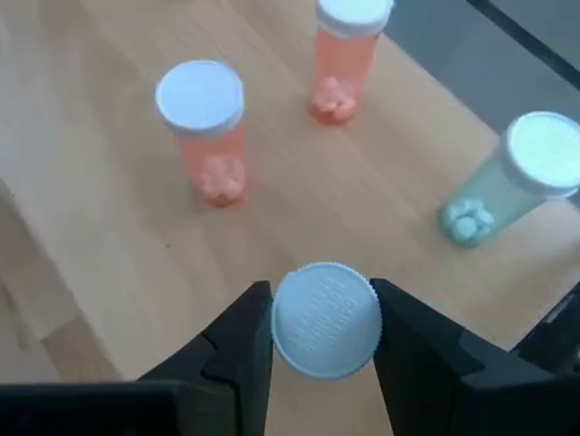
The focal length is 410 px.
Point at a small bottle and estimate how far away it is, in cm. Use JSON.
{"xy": [326, 320], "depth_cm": 9.1}
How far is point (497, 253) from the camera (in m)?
0.173
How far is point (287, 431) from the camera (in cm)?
14.7
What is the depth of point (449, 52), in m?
1.471
